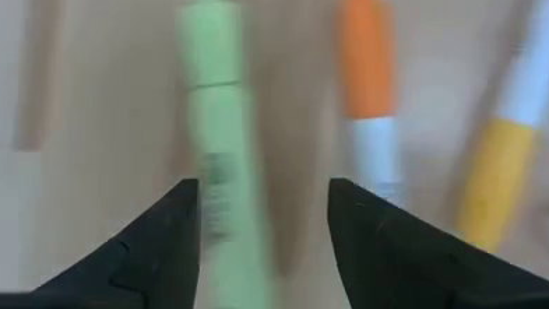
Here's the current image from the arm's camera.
Q1. Working rightmost-first in the camera view, which should be grasped before the other, the orange-capped marker at [366, 27] or the yellow-green Sharpie marker at [221, 119]?
A1. the orange-capped marker

Q2. Which would survive longer if the image were gradually cropped from the left: the orange-capped marker at [366, 27] or the yellow-green Sharpie marker at [221, 119]?
A2. the orange-capped marker

